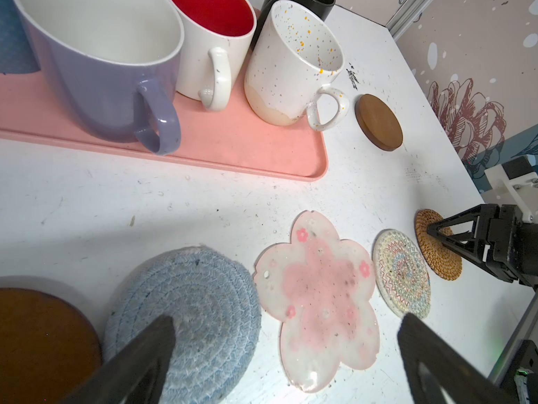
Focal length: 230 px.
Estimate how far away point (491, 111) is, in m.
0.56
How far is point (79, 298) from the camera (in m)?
0.15
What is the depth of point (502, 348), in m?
0.36
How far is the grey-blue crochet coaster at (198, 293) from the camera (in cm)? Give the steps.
Physical span ≈ 11.1 cm
Edge pixels: (125, 277), (247, 368)
Apparent span = √((247 - 125)² + (368 - 277)²) = 152 px
Depth = focal length × physical span / apparent span = 230 × 11.1 / 152 = 16.8 cm
